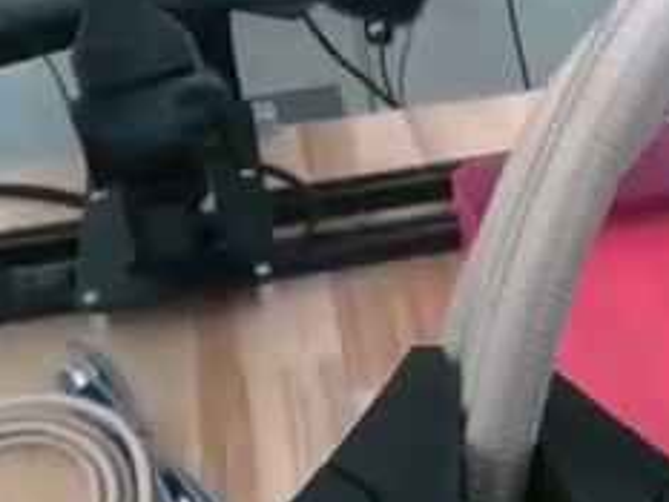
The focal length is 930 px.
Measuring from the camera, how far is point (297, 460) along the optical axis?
0.512 meters

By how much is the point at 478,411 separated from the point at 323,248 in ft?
1.781

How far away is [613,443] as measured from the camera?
79 millimetres

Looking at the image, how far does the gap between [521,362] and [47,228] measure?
619 mm

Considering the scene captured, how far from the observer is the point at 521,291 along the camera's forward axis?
0.272ft

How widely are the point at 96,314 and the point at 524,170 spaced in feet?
1.820

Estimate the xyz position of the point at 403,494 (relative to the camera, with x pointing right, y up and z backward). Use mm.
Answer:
(5, -18, -70)

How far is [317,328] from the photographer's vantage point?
1.930 feet

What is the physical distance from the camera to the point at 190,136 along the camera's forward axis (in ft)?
1.814

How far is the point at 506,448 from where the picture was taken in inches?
3.30

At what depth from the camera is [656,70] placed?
8.1cm

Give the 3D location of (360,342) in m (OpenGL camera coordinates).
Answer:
(0.017, -0.056, -0.574)

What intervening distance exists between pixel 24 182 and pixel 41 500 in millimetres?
302

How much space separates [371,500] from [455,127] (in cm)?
68.2

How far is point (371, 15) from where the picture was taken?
0.329 metres

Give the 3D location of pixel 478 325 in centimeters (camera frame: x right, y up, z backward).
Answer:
(1.4, -0.7, -8.9)

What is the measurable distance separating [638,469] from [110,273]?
0.549 m

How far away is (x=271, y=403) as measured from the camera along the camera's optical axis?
0.544 meters
